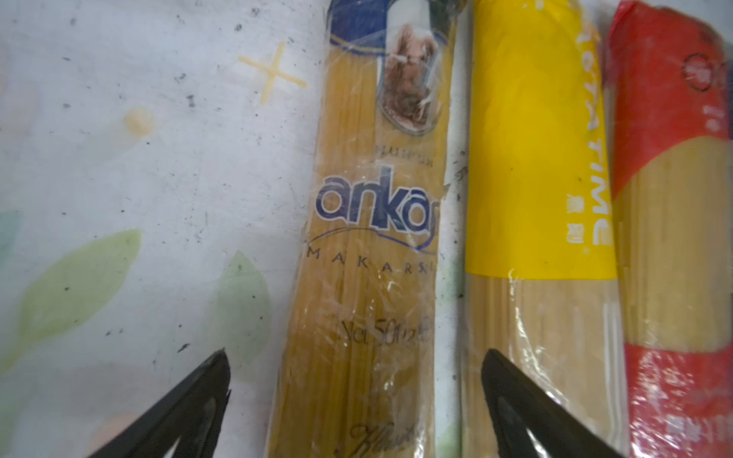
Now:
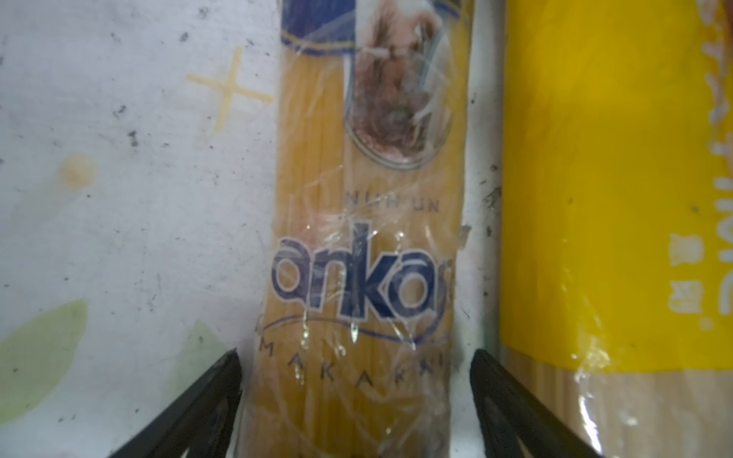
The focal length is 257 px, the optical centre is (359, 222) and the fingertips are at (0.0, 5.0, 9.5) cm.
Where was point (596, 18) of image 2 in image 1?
[527, 59]
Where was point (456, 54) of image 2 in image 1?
[445, 67]
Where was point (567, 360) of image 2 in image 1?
[509, 273]
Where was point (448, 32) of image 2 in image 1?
[441, 52]
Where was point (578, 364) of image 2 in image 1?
[515, 274]
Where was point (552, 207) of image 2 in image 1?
[500, 175]
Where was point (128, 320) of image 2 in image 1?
[177, 249]
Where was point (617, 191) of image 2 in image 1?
[538, 164]
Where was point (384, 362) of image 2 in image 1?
[399, 259]
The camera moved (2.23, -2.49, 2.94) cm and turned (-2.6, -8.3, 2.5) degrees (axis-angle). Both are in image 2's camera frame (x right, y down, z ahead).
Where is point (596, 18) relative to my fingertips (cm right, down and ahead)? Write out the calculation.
In image 1: (527, 59)
Lens distortion: small
With the camera's turn undone = (527, 59) rotated by (2.6, 8.3, -2.5) degrees = (584, 12)
Shift in x = 584 - 596 = -12 px
Pixels from centre = 584 - 359 = 225 px
Depth = (focal length * move right - pixels from centre * move ahead) / shift = (257 * 2.23 - 225 * 2.94) / (-12) = (573.11 - 661.5) / (-12) = -88.39 / (-12) = 7.4 cm
Right of the camera ~ 6.9 cm
Down from the camera ~ -5.5 cm
Offset = (right, down, depth) - fingertips = (6.9, -5.5, 7.4) - (0.0, 5.0, 9.5) = (6.9, -10.5, -2.1) cm
Between the fingers? no
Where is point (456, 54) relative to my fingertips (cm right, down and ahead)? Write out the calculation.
In image 1: (445, 67)
Lens distortion: small
With the camera's turn undone = (445, 67) rotated by (2.6, 8.3, -2.5) degrees = (484, 35)
Shift in x = 484 - 456 = 28 px
Pixels from centre = 484 - 359 = 125 px
Depth = (focal length * move right - pixels from centre * move ahead) / shift = (257 * 2.23 - 125 * 2.94) / 28 = (573.11 - 367.5) / 28 = 205.61 / 28 = 7.3 cm
Right of the camera ~ 2.8 cm
Down from the camera ~ -4.5 cm
Offset = (right, down, depth) - fingertips = (2.8, -4.5, 7.3) - (0.0, 5.0, 9.5) = (2.8, -9.5, -2.2) cm
Between the fingers? no
